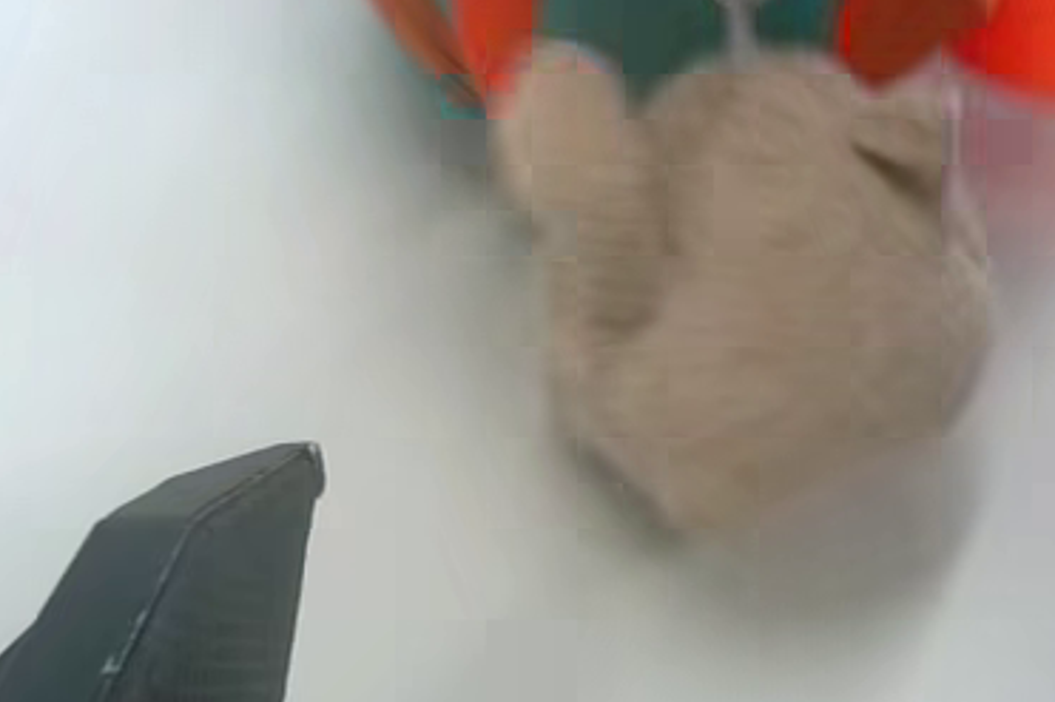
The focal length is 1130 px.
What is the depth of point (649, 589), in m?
0.203
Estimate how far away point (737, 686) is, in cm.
19.3
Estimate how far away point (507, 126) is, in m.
0.180
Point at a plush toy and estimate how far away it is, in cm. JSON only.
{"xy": [763, 234], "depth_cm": 16.8}
